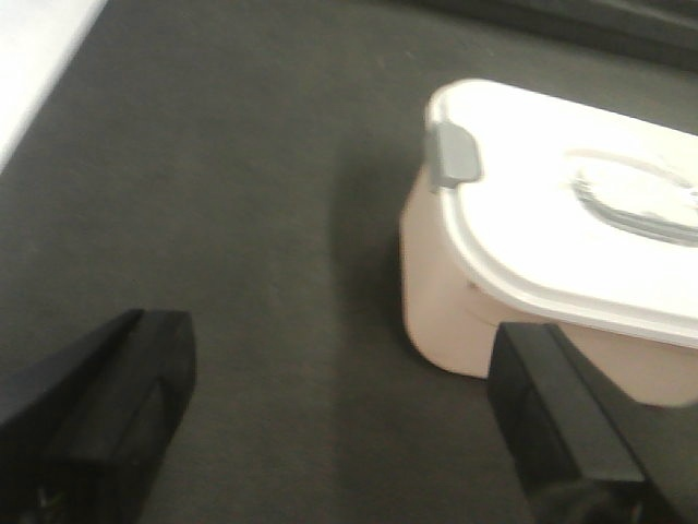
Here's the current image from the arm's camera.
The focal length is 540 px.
Distance from camera: which is greater, the point at (436, 120) or the point at (140, 93)? Answer: point at (140, 93)
Out of the point at (409, 179) and the point at (380, 435), which one is the farther away? Answer: point at (409, 179)
What depth would a depth sensor at the camera report for the point at (430, 178) (millimeters)? Number only. Answer: 383
Guess how far the point at (470, 323) is from the lens. (in millimeters) Number only. Answer: 383
